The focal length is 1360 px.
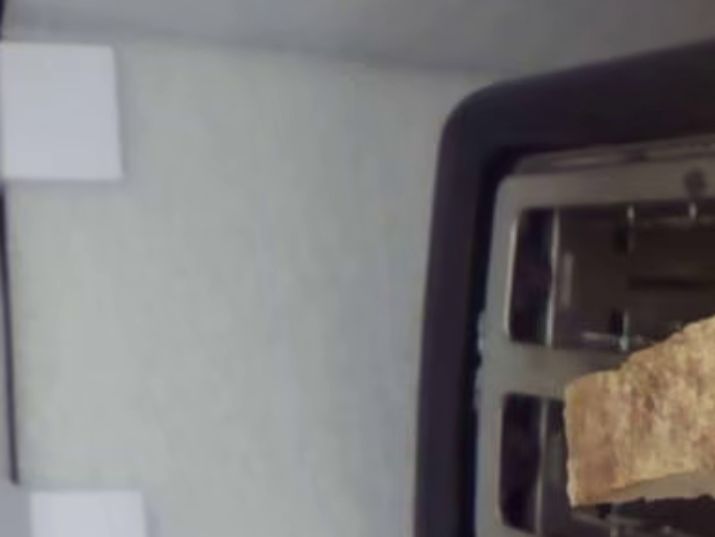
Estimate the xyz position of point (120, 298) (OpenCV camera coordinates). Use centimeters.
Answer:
(-11.9, 1.4, 69.1)

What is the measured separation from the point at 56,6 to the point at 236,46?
106mm

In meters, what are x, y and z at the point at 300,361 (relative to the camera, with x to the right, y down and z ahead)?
(-0.028, 0.048, 0.718)

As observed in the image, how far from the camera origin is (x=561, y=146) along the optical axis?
1.937ft

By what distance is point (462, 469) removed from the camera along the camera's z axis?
61.7 cm

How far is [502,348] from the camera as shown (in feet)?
1.97

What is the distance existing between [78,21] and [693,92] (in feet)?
1.15

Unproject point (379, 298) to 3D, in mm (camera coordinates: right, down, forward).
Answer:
(13, 16, 751)

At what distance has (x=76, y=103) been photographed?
0.72m

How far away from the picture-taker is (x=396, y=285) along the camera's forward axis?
0.76 metres

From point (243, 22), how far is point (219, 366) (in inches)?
7.54

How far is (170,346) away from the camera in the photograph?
0.69 m

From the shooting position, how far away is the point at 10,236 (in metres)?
0.68

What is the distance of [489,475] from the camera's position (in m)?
0.60

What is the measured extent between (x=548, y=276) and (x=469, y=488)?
0.10 metres

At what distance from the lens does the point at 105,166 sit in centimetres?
71.3

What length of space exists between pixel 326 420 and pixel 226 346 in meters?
0.06
